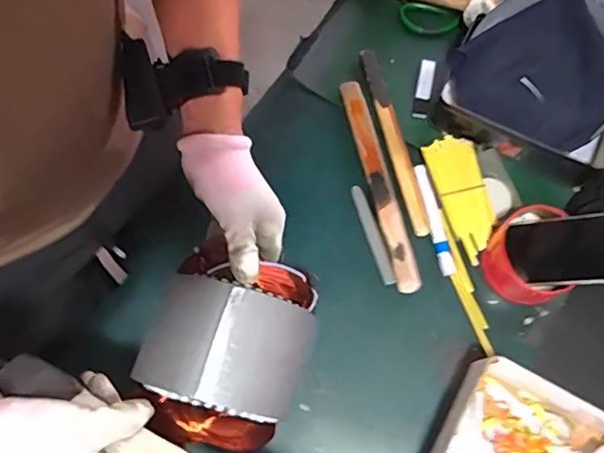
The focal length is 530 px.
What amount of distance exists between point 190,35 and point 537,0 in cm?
42.6

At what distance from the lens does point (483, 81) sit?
24.62 inches

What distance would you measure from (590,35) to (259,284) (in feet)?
1.58

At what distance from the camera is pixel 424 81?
696 millimetres

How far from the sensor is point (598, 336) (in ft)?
2.02

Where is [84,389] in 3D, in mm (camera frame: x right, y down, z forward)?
(-174, 131, 440)

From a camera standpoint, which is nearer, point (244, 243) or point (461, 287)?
point (244, 243)

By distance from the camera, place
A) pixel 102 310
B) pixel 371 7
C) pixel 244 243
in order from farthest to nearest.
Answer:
pixel 371 7 > pixel 102 310 > pixel 244 243

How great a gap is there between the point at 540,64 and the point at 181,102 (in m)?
0.43

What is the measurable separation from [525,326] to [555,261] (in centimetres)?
12.9

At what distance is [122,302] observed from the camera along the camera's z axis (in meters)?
0.65

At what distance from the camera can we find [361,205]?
66.3 cm

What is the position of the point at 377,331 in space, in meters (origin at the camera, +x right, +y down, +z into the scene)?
(0.089, 0.123, 0.613)

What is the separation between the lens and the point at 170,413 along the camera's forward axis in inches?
18.32

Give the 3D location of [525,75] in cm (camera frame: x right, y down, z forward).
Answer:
(27.1, -18.4, 62.4)

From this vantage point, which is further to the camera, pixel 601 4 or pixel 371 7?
pixel 371 7

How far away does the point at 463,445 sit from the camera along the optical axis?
56.1 centimetres

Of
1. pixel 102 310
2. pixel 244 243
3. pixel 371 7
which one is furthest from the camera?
pixel 371 7

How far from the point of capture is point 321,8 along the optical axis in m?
1.89

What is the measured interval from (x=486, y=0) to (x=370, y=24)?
0.521 ft

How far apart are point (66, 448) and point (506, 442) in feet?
1.41

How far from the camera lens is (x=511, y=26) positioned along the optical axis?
61.7 cm

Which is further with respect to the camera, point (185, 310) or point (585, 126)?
point (585, 126)
